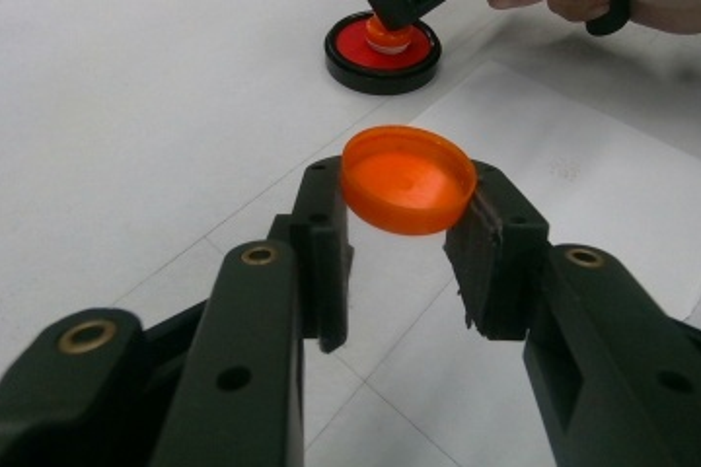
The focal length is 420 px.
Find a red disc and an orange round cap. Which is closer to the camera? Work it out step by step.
Red disc: pixel (353, 47), depth ≈ 24.6 cm
Orange round cap: pixel (407, 172), depth ≈ 10.8 cm
Comparison: 10.8 < 24.6
Closer: orange round cap
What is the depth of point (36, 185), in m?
0.194
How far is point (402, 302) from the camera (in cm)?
16.8
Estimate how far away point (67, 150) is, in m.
0.208
